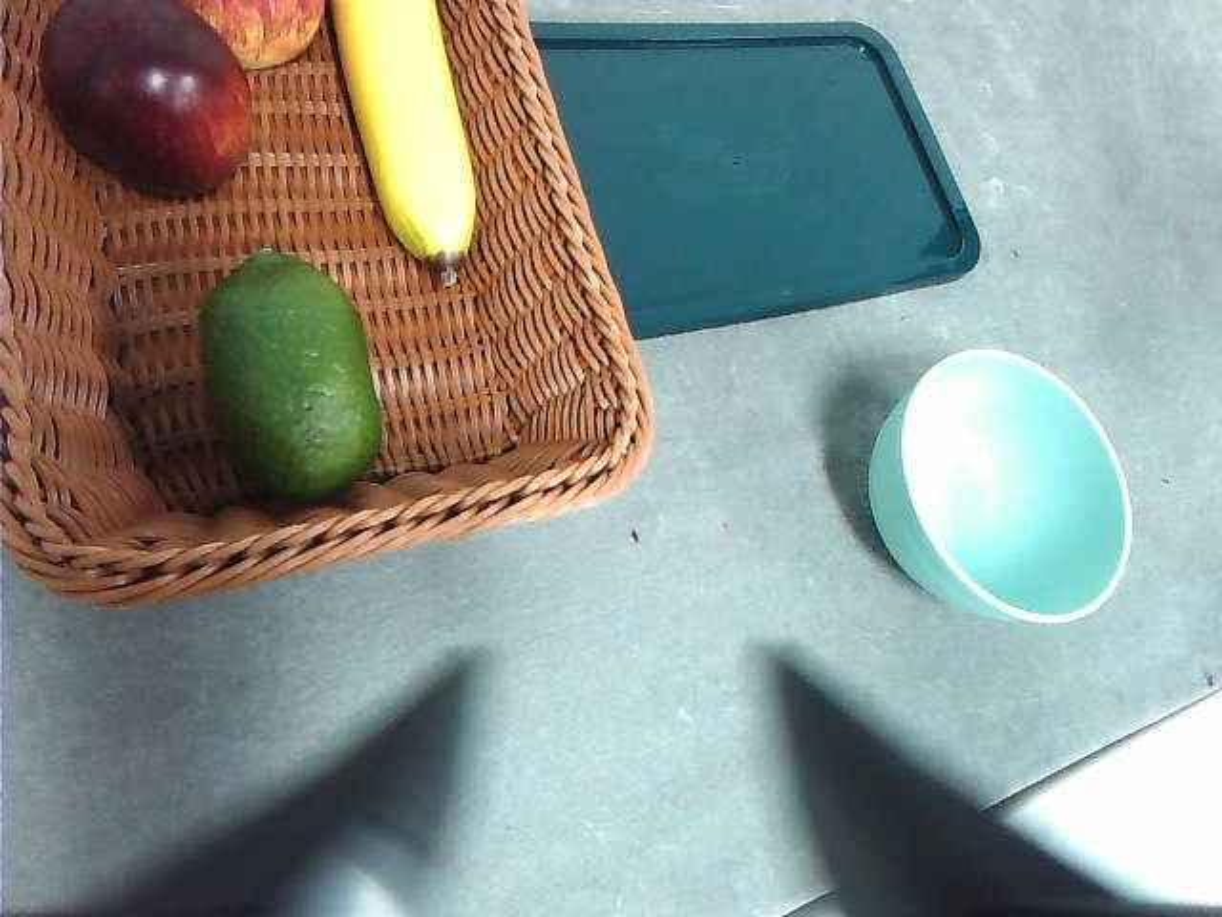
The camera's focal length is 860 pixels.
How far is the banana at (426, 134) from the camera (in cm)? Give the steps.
Actual size ≈ 3.8 cm
Endpoints: (366, 148), (463, 126)
Size in the image = √((463 − 366)² + (148 − 126)²) = 99 px
Depth = focal length × actual size ÷ size in the image = 860 × 3.8 ÷ 99 = 33.0 cm
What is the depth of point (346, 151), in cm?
35.8
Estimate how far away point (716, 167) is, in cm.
43.9
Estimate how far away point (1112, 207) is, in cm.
55.1
